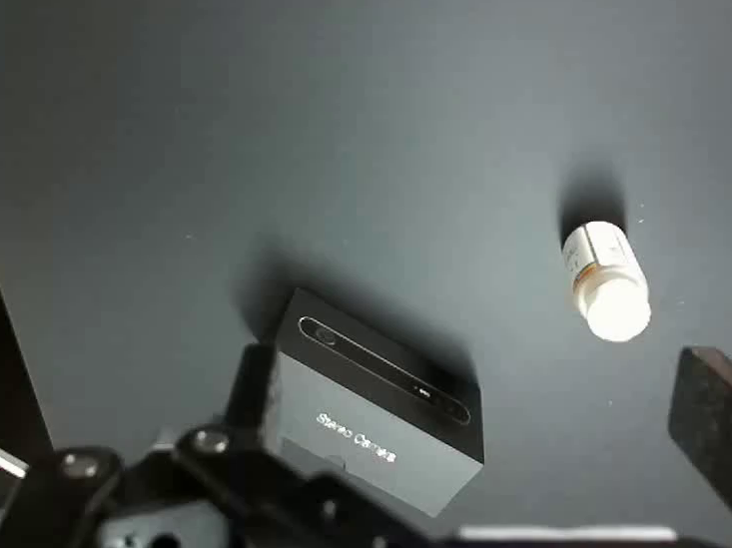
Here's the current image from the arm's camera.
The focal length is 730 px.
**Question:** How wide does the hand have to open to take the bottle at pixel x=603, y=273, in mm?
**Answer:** That'd be about 51 mm.

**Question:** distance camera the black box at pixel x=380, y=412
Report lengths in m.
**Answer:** Estimated at 0.594 m.

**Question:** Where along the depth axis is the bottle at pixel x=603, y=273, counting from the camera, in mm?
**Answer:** I'd say 520 mm.

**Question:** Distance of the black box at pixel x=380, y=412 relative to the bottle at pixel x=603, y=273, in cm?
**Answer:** Around 20.4 cm, point to point.

